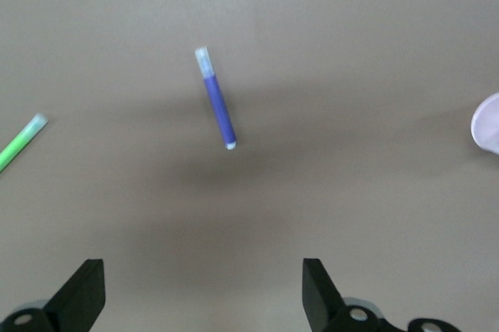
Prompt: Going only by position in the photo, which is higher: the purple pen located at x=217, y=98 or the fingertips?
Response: The purple pen located at x=217, y=98

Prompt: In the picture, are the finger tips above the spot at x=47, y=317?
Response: Yes

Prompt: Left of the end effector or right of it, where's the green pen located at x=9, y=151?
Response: Left

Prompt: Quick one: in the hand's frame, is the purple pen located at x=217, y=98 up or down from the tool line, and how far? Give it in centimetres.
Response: Up: 9 cm

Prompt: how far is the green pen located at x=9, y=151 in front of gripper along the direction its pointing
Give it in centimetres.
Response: About 28 cm

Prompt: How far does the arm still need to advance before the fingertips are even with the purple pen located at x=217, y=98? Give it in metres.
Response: About 0.26 m

